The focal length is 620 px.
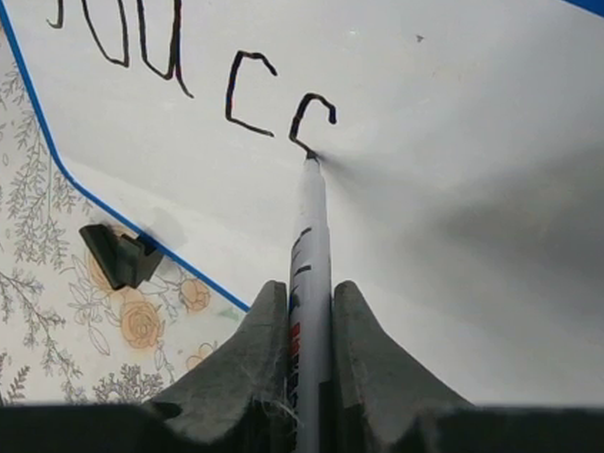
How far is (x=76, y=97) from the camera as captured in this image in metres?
0.266

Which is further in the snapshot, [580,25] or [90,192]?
[90,192]

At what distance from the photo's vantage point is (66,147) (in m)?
0.311

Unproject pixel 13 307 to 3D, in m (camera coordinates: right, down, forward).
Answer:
(-0.180, 0.051, 0.389)

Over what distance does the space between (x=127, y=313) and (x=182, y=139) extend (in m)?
0.158

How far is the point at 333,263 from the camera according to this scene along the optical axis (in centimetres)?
22.3

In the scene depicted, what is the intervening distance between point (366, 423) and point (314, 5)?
0.113 meters

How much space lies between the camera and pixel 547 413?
33 mm

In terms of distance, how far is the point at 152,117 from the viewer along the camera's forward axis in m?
0.239

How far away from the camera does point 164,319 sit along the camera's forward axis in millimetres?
349

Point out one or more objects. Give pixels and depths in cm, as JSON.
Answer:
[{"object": "thin grey marker", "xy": [310, 226], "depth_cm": 15.7}]

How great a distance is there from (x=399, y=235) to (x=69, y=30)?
0.480 ft

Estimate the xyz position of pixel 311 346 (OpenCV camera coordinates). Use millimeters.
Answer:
(2, 23, 117)

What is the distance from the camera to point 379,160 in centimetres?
17.4

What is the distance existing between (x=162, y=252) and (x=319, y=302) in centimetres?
21.7

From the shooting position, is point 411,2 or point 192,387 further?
point 411,2

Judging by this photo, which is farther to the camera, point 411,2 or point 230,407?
point 411,2

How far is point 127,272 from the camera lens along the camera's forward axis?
0.352m
